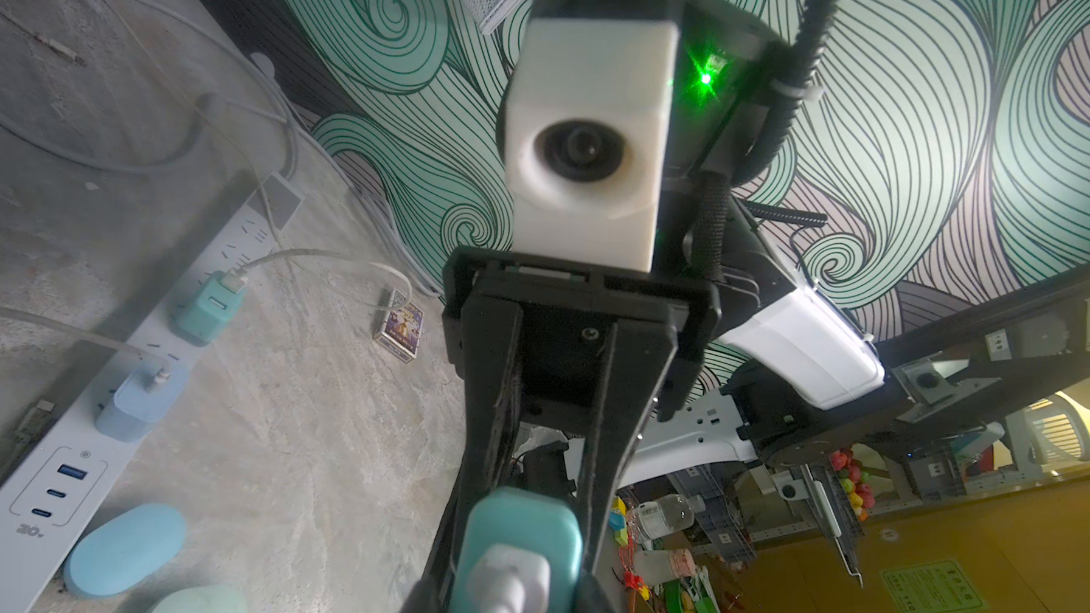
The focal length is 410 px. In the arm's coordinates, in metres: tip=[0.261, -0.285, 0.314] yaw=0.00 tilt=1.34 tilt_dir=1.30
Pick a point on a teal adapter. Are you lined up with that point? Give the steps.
Teal adapter: at (208, 312)
Where the gripper would land, going straight down: (503, 589)
Offset right in the image ≈ -0.070 m
Offset up in the image ≈ 0.204 m
Image right, in the arm's axes = (cos(yaw), sin(yaw)) = (cos(0.00), sin(0.00)) = (1.000, 0.000)
Image up, in the arm's axes = (-sin(yaw), cos(yaw)) = (0.000, 1.000)
Move = offset right × image right + offset up × image up = -0.070 × (1.000, 0.000) + 0.204 × (0.000, 1.000) = (-0.070, 0.204) m
Target = tip + move = (0.261, -0.285) + (-0.070, 0.204) = (0.191, -0.081) m
Distance to move = √((-0.070)² + 0.204²) = 0.216 m
Lined up (within 0.02 m)? 0.216 ≥ 0.02, so no
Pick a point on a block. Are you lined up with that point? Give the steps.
Block: at (476, 549)
Where the gripper would land, going straight down: (503, 589)
Offset right in the image ≈ -0.011 m
Offset up in the image ≈ 0.005 m
Image right, in the arm's axes = (cos(yaw), sin(yaw)) = (cos(0.00), sin(0.00)) = (1.000, 0.000)
Image up, in the arm's axes = (-sin(yaw), cos(yaw)) = (0.000, 1.000)
Move = offset right × image right + offset up × image up = -0.011 × (1.000, 0.000) + 0.005 × (0.000, 1.000) = (-0.011, 0.005) m
Target = tip + move = (0.261, -0.285) + (-0.011, 0.005) = (0.250, -0.280) m
Distance to move = √((-0.011)² + 0.005²) = 0.012 m
Lined up (within 0.02 m)? 0.012 < 0.02, so yes
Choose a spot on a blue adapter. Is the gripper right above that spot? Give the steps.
Blue adapter: at (142, 402)
Where the gripper would land, going straight down: (503, 589)
Offset right in the image ≈ -0.073 m
Offset up in the image ≈ 0.125 m
Image right, in the arm's axes = (cos(yaw), sin(yaw)) = (cos(0.00), sin(0.00)) = (1.000, 0.000)
Image up, in the arm's axes = (-sin(yaw), cos(yaw)) = (0.000, 1.000)
Move = offset right × image right + offset up × image up = -0.073 × (1.000, 0.000) + 0.125 × (0.000, 1.000) = (-0.073, 0.125) m
Target = tip + move = (0.261, -0.285) + (-0.073, 0.125) = (0.188, -0.160) m
Distance to move = √((-0.073)² + 0.125²) = 0.145 m
Lined up (within 0.02 m)? 0.145 ≥ 0.02, so no
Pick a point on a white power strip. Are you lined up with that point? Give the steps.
White power strip: at (53, 491)
Where the gripper would land, going straight down: (503, 589)
Offset right in the image ≈ -0.083 m
Offset up in the image ≈ 0.081 m
Image right, in the arm's axes = (cos(yaw), sin(yaw)) = (cos(0.00), sin(0.00)) = (1.000, 0.000)
Image up, in the arm's axes = (-sin(yaw), cos(yaw)) = (0.000, 1.000)
Move = offset right × image right + offset up × image up = -0.083 × (1.000, 0.000) + 0.081 × (0.000, 1.000) = (-0.083, 0.081) m
Target = tip + move = (0.261, -0.285) + (-0.083, 0.081) = (0.178, -0.204) m
Distance to move = √((-0.083)² + 0.081²) = 0.116 m
Lined up (within 0.02 m)? 0.116 ≥ 0.02, so no
